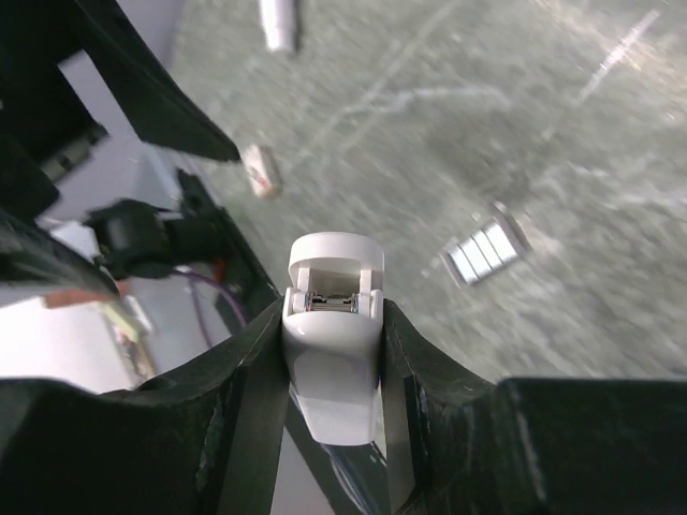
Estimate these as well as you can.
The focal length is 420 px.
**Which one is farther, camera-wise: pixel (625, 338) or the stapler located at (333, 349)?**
Pixel (625, 338), I'd say.

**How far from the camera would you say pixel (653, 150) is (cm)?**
23 centimetres.

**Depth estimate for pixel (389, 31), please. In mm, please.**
346 millimetres, roughly.

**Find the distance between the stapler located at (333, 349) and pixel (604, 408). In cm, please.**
I get 8 centimetres.

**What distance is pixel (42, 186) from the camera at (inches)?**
The depth is 8 inches.

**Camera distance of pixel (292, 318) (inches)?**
Looks like 5 inches.

